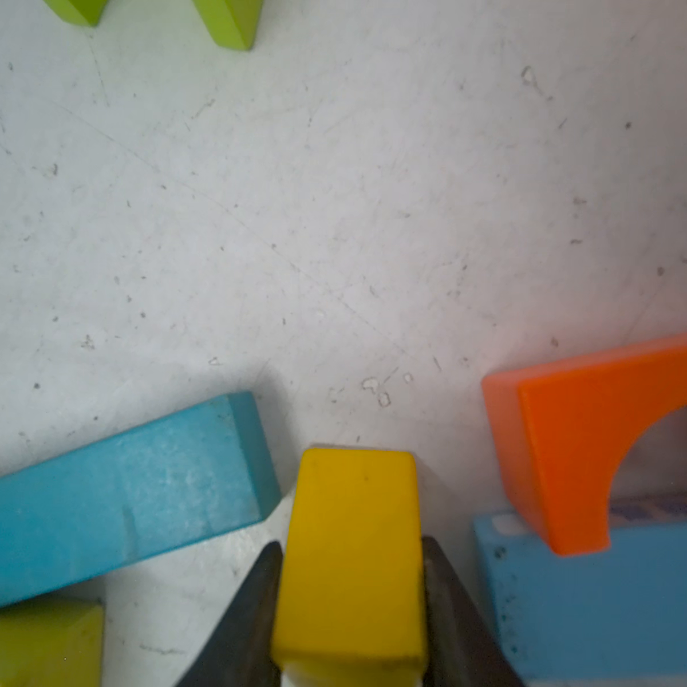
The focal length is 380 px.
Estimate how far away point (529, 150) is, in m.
0.098
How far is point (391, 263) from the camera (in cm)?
10.2
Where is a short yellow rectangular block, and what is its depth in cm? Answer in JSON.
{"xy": [350, 635], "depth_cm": 7.2}
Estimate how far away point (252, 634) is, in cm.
6.7
